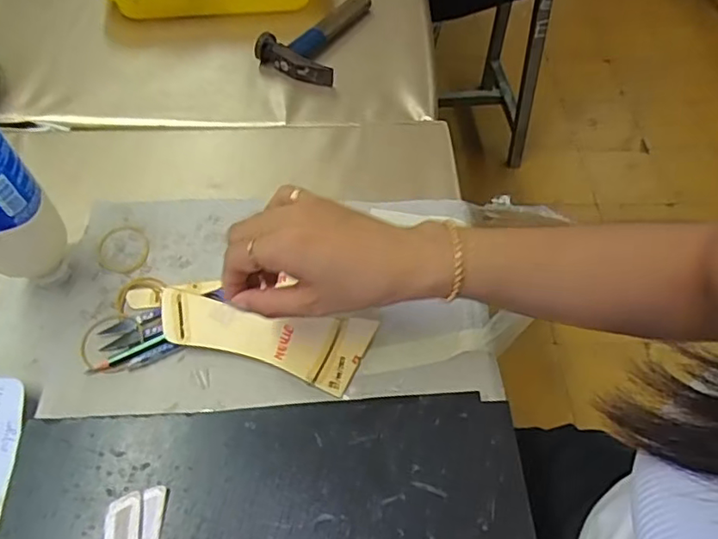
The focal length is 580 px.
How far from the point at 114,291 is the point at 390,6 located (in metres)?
0.46

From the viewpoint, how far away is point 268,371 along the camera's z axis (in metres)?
0.42

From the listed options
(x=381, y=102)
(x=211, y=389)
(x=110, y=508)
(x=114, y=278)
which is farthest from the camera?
(x=381, y=102)

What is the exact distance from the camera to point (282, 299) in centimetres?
35.7

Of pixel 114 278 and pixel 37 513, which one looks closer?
pixel 37 513

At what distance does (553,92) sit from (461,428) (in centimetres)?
145.2

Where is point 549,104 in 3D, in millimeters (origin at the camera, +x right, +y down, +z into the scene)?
(523, -452, 1584)

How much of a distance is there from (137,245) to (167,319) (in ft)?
0.29

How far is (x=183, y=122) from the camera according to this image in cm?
57.8

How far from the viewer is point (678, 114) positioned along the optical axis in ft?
5.19

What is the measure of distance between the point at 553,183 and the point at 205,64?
1192 millimetres

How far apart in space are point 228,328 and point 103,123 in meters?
0.28

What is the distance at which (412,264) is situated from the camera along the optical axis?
1.132 ft

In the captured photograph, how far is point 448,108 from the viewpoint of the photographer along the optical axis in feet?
4.99

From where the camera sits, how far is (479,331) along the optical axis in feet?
1.46

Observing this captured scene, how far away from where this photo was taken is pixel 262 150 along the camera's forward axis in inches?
21.80

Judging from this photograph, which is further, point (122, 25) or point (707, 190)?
point (707, 190)

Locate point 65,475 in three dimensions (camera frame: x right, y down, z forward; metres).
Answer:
(-0.172, 0.121, 0.338)

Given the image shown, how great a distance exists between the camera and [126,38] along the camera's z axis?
63.4 cm

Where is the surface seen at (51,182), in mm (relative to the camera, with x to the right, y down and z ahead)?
(-277, -79, 520)

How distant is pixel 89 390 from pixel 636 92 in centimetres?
172.8

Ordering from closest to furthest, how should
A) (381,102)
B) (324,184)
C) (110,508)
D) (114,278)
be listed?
1. (110,508)
2. (114,278)
3. (324,184)
4. (381,102)

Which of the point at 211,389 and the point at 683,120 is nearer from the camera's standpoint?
the point at 211,389
